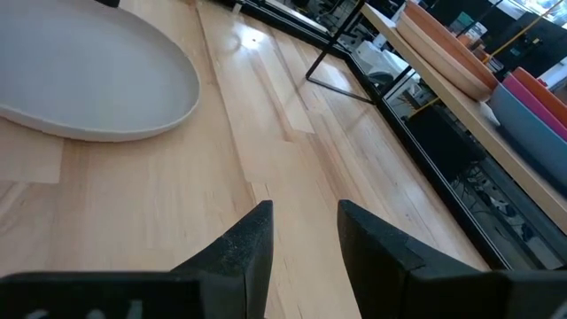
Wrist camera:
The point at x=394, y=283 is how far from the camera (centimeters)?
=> The point at x=394, y=283 sits about 6.6 centimeters away.
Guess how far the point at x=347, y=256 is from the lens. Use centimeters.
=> Roughly 9.4 centimeters from the viewpoint.
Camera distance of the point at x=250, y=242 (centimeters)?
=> Approximately 7.1 centimeters.
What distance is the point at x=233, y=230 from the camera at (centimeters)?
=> It's roughly 7.8 centimeters from the lens.
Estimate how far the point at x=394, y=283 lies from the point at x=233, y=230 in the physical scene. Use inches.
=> About 1.7 inches, straight-line.
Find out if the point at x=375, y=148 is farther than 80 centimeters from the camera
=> no
